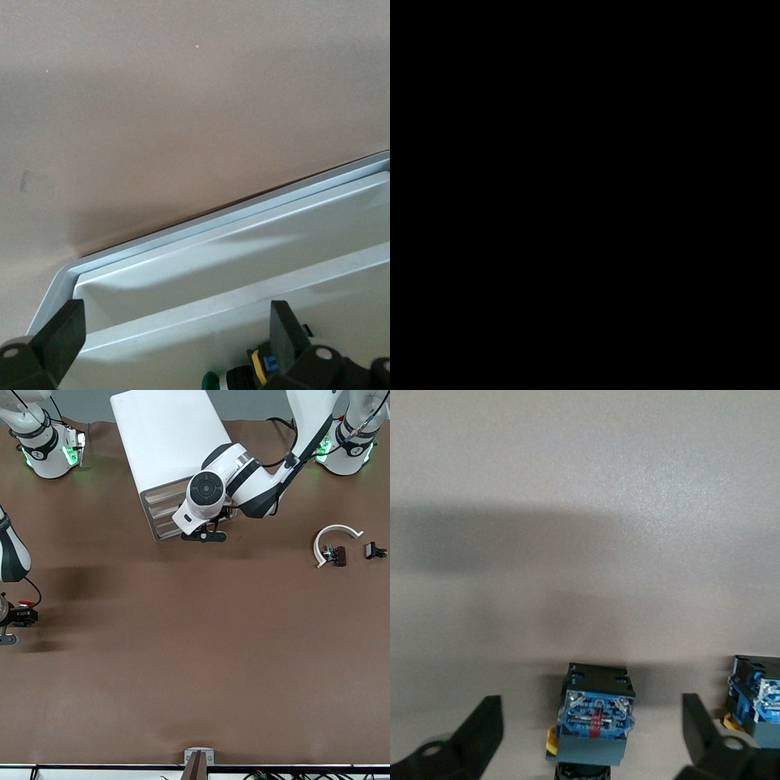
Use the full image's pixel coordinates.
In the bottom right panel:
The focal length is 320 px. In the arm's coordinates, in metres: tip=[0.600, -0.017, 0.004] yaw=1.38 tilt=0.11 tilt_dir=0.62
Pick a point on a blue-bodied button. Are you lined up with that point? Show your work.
Blue-bodied button: pixel (595, 714)
Going straight down, the gripper lands at: (592, 700)
Error right in the image ≈ 0.001 m
Error up in the image ≈ 0.005 m, ignoring height (the point only appears below the landing spot because of the viewpoint)
Image right, in the arm's axes = (cos(yaw), sin(yaw)) = (cos(1.38), sin(1.38)) = (0.190, 0.982)
Image up, in the arm's axes = (-sin(yaw), cos(yaw)) = (-0.982, 0.190)
Move = error right × image right + error up × image up = 0.001 × (0.190, 0.982) + 0.005 × (-0.982, 0.190) = (-0.005, 0.002) m
Goal = tip + move = (0.600, -0.017) + (-0.005, 0.002) = (0.595, -0.015) m
Distance to move = √((-0.005)² + 0.002²) = 0.005 m
Lined up (within 0.02 m)? 0.005 < 0.02, so yes
